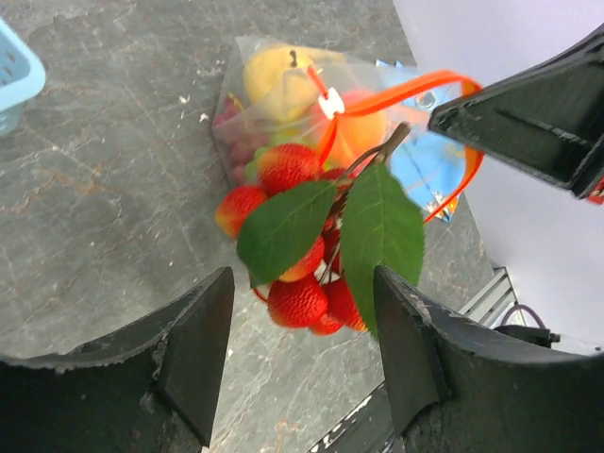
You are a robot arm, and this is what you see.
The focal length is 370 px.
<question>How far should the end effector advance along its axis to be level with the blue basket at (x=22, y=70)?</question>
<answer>approximately 5.0 inches</answer>
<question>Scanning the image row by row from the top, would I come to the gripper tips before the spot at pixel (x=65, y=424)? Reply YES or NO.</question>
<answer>YES</answer>
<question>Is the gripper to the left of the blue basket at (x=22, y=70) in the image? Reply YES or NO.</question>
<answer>NO</answer>
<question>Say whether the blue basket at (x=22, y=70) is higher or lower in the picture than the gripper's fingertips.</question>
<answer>higher</answer>
